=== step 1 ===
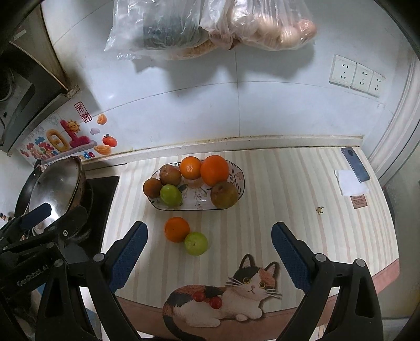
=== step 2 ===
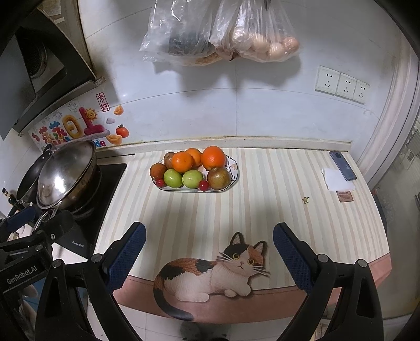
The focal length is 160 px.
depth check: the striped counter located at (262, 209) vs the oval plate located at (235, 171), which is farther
The oval plate.

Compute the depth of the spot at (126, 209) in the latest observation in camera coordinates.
Approximately 471 millimeters.

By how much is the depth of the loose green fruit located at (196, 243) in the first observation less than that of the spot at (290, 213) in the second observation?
87 millimeters.

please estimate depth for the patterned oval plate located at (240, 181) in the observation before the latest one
Approximately 433 millimeters.

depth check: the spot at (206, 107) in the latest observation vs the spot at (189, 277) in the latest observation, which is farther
The spot at (206, 107) in the latest observation.

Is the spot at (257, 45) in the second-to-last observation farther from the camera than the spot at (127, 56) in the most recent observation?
No.

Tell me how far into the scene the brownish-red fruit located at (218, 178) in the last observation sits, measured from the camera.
Approximately 435 millimeters.

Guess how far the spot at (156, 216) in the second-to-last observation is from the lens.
Approximately 433 millimeters.

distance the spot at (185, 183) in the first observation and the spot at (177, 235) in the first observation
Approximately 165 millimeters.

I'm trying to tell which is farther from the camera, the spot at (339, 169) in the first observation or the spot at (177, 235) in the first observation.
The spot at (339, 169) in the first observation.

